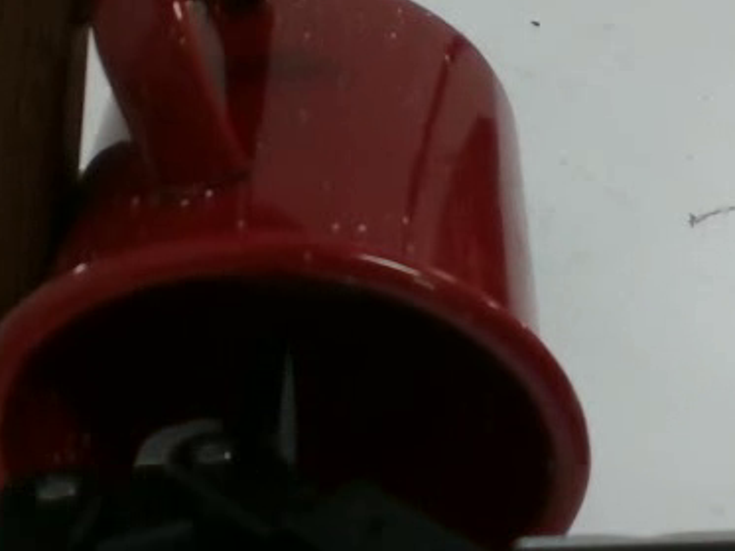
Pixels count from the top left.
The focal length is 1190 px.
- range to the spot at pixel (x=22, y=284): 21 centimeters
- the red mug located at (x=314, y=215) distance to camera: 17 centimeters
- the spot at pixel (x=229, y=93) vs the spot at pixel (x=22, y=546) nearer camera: the spot at pixel (x=22, y=546)
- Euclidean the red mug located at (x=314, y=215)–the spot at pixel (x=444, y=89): 5 centimeters
